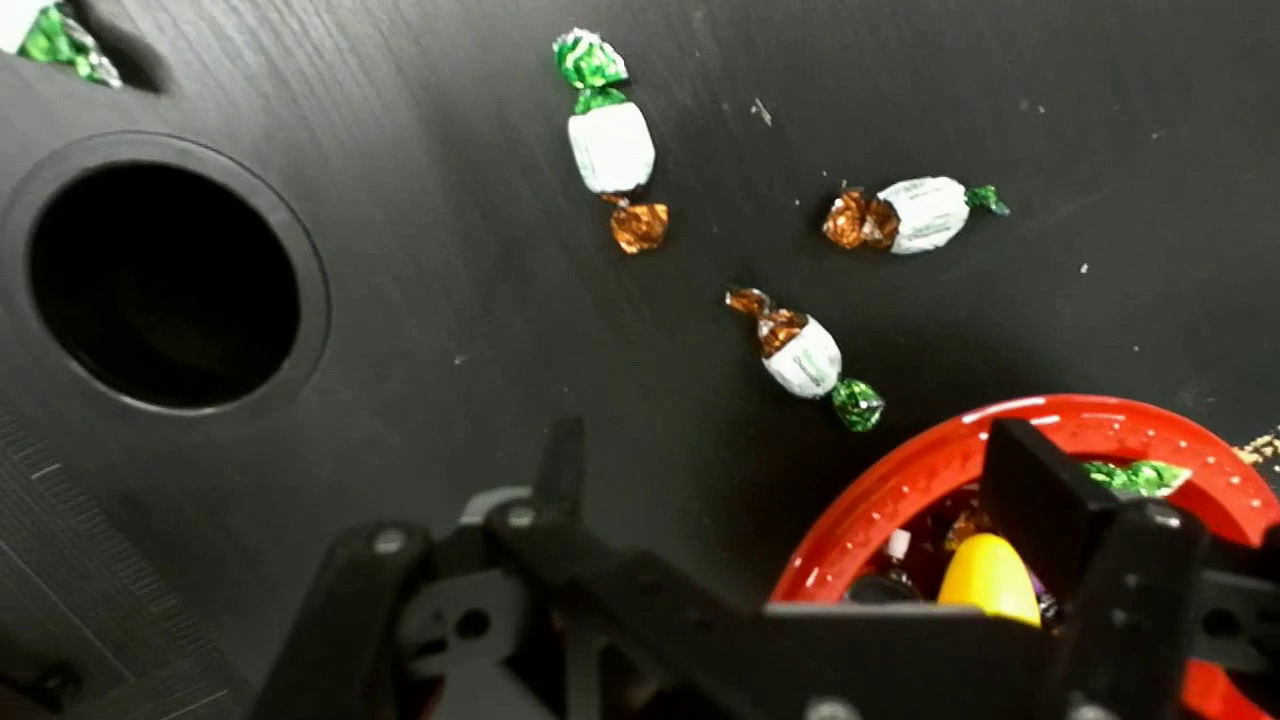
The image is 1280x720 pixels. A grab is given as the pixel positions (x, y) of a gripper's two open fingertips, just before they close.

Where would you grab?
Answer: [[878, 283], [895, 137]]

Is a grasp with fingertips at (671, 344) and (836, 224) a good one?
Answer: No

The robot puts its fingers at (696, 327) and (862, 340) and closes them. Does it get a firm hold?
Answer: Yes

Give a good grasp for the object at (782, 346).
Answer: [[729, 377], [832, 286]]

